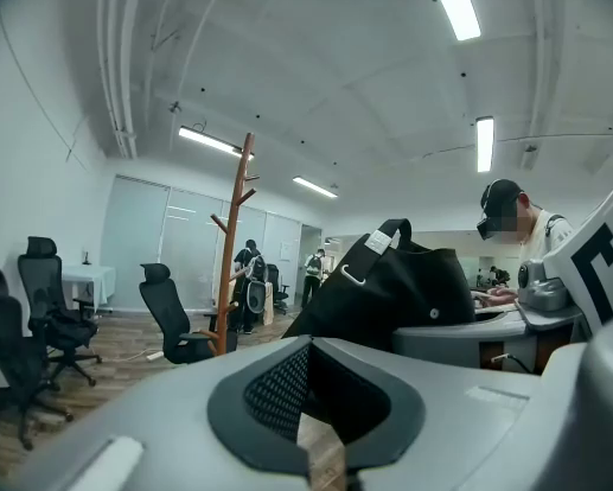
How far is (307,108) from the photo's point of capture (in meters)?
2.677

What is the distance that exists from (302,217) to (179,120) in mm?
3848

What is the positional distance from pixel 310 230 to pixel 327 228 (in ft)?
1.992

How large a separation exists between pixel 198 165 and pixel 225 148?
127.2 centimetres

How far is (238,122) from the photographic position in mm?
2847

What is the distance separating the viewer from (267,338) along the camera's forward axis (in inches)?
100.92

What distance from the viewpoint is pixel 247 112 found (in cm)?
276.0

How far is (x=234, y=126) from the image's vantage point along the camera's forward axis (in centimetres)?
291.3

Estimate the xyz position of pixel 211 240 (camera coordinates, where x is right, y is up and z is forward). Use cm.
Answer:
(-197.4, 11.9, 348.9)

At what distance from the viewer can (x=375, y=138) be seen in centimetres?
318.0

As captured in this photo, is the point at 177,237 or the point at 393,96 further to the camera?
the point at 177,237

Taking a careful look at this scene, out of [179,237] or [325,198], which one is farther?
[325,198]

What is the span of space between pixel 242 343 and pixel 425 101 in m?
4.636

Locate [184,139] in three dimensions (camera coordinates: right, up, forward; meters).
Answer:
(-2.510, 2.193, 2.983)

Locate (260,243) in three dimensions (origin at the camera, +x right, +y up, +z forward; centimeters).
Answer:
(-113.0, 4.7, 429.4)

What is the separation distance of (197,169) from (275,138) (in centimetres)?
174.2

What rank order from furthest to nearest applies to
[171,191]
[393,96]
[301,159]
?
[301,159] → [171,191] → [393,96]

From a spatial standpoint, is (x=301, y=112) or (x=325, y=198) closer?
(x=301, y=112)

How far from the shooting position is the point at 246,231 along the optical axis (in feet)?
13.287

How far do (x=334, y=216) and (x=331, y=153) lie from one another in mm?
2152

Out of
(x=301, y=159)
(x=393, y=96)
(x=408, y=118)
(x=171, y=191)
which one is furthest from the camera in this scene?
(x=301, y=159)

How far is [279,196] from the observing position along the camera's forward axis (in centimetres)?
471.3

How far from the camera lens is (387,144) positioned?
3.267 metres
